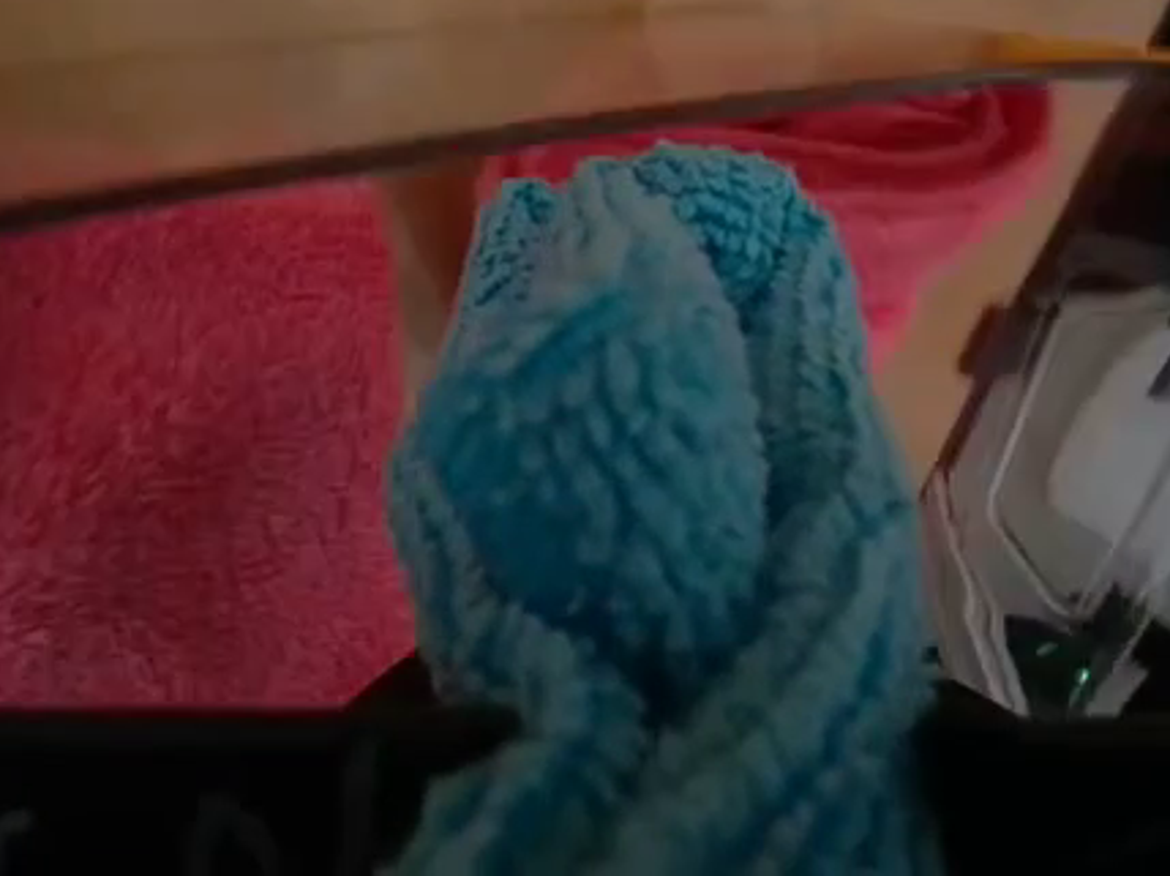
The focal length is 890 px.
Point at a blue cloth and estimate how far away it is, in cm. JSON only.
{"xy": [650, 511], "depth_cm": 7.1}
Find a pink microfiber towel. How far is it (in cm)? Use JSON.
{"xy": [34, 435], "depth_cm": 14.9}
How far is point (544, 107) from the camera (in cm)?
17.2
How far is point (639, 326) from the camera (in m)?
0.077
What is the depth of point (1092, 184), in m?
0.296
